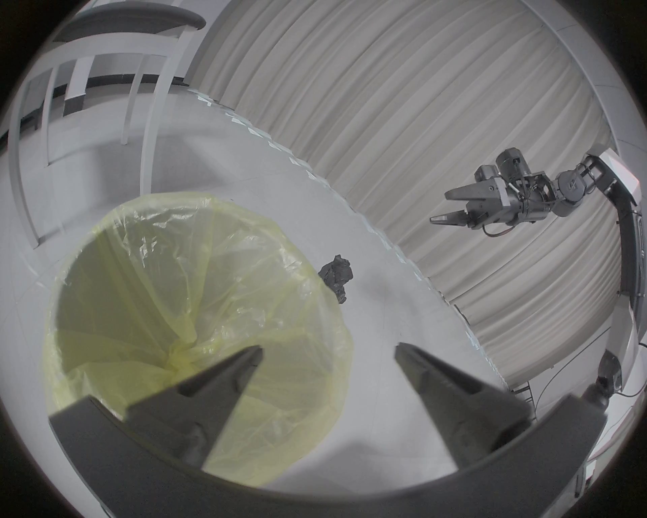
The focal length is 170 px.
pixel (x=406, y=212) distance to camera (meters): 1.143
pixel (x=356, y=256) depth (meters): 0.837
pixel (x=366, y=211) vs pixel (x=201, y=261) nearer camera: pixel (x=201, y=261)
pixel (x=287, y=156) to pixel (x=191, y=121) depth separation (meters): 0.475
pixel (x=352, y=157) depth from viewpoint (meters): 1.077
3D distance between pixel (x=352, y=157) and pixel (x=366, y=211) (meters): 0.404
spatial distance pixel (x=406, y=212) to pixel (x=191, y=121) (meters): 1.497
